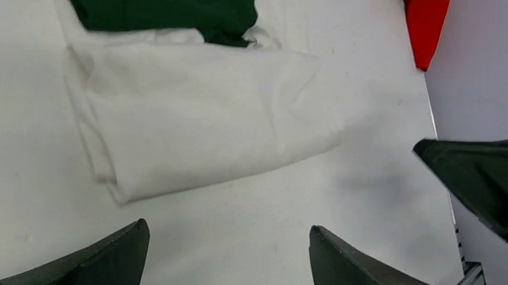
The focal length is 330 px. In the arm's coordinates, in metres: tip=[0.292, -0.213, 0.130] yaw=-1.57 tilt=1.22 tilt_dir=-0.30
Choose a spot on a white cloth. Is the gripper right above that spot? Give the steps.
White cloth: at (185, 113)
Going straight down, the gripper lands at: (131, 244)
Error right in the picture ≈ 0.020 m
Error up in the picture ≈ 0.098 m
Picture right, in the arm's axes = (cos(yaw), sin(yaw)) = (cos(-1.57), sin(-1.57)) = (0.001, -1.000)
Picture up, in the arm's axes = (-sin(yaw), cos(yaw)) = (1.000, 0.001)
Move = error right × picture right + error up × picture up = 0.020 × (0.001, -1.000) + 0.098 × (1.000, 0.001) = (0.098, -0.020) m
New position = tip + move = (0.292, -0.213) + (0.098, -0.020) = (0.390, -0.233) m
Length of the move = √(0.098² + (-0.020)²) = 0.100 m
Lined up (within 0.02 m)? 0.100 ≥ 0.02, so no
